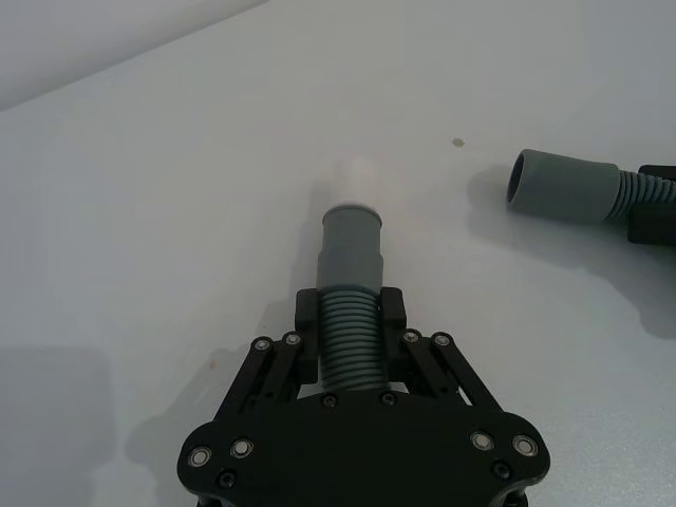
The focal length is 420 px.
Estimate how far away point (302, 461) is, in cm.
8.9
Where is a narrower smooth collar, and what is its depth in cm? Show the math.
Location: (352, 245)
Edges: (322, 245), (379, 249)
Apparent size = sqrt((379 - 322)^2 + (249 - 245)^2) = 57 px
Real size ≈ 2.2 cm
Distance from the camera = focal length * real size / apparent size = 420 * 2.2 / 57 = 16.2 cm
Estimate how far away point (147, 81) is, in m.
0.228
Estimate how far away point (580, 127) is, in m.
0.212
